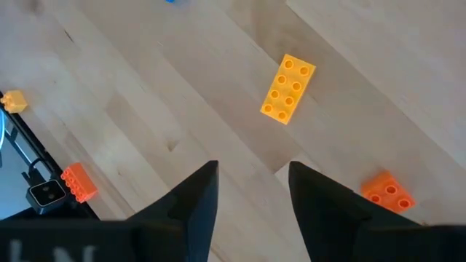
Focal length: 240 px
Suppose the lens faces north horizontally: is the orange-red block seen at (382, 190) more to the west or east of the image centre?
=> East
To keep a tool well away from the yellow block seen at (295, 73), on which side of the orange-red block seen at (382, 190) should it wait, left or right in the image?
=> Right
